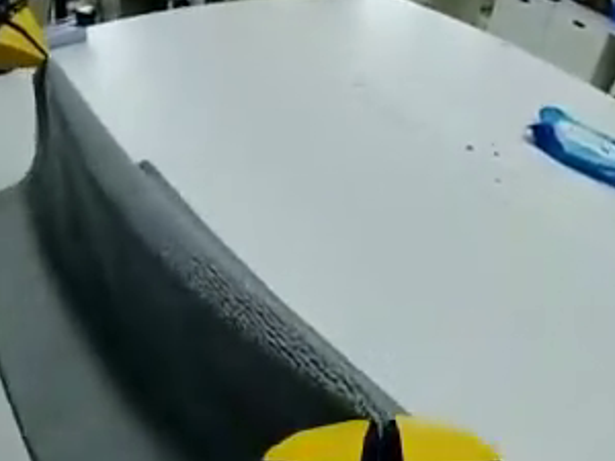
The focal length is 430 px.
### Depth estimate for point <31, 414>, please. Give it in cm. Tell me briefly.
The z-distance from the camera to point <31, 414> is 20.6 centimetres.

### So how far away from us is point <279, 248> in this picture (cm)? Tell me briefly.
Seen from the camera, point <279, 248> lies at a depth of 33.1 centimetres.

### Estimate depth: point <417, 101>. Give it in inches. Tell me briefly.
From the lens, point <417, 101> is about 22.0 inches away.

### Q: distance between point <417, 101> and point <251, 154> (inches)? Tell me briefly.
The distance from point <417, 101> to point <251, 154> is 10.4 inches.

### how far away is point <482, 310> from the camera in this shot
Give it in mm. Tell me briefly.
The camera sees point <482, 310> at a depth of 301 millimetres.

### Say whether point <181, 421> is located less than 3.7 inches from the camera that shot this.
nope

